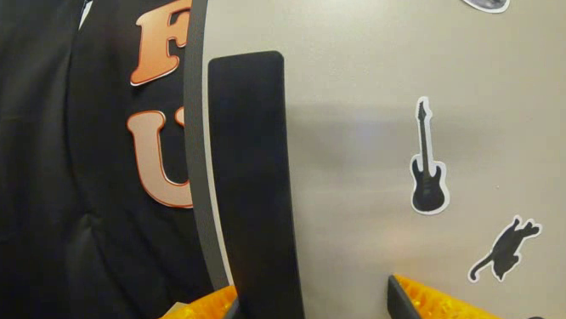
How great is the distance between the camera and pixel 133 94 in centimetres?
74.8

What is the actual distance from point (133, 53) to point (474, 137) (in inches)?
36.83

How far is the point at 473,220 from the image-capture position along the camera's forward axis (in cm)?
12.3

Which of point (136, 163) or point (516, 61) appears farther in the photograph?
point (136, 163)

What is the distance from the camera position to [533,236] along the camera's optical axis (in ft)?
0.38

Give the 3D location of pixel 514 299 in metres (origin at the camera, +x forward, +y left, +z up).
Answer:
(0.120, -0.159, -0.115)

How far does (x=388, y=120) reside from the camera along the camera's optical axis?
126 millimetres

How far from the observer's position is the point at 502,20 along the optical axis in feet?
0.35

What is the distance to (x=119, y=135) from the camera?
2.533ft

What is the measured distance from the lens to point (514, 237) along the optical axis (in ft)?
0.39

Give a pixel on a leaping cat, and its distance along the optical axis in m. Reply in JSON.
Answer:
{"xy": [506, 248], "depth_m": 0.120}

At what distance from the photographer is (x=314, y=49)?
128 millimetres

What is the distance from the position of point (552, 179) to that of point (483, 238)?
0.07m

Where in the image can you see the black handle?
[256, 190]

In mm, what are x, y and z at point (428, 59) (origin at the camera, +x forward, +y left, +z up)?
(119, -72, 60)

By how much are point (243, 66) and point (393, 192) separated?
9.6 cm

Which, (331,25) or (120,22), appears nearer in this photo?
(331,25)

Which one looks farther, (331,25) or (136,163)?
(136,163)

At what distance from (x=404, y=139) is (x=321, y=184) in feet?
0.16

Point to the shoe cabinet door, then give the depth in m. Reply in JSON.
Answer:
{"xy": [434, 132], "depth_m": 0.123}
